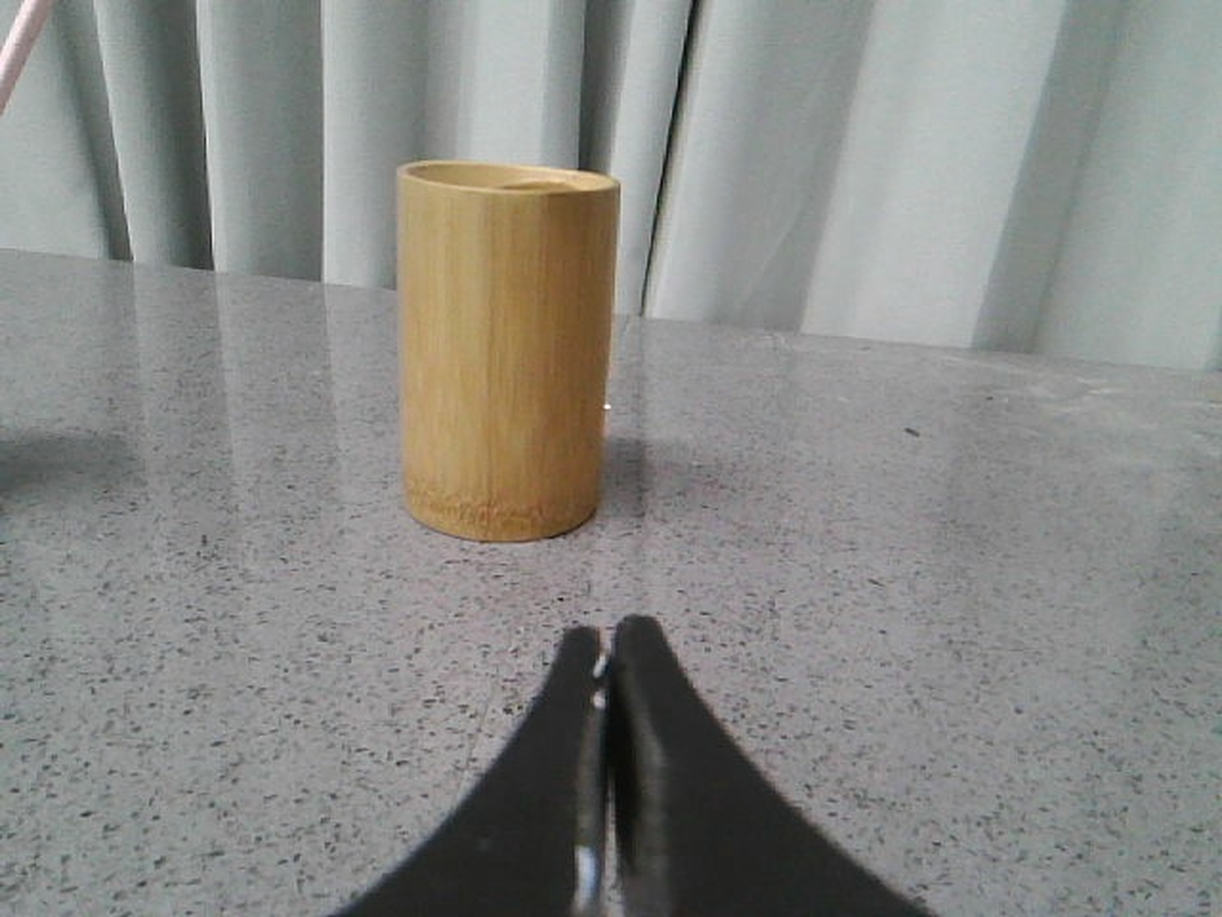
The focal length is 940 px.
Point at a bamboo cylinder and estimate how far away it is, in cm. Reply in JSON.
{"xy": [506, 247], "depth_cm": 30.8}
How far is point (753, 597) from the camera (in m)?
0.329
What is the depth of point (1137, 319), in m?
0.668
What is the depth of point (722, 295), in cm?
69.2
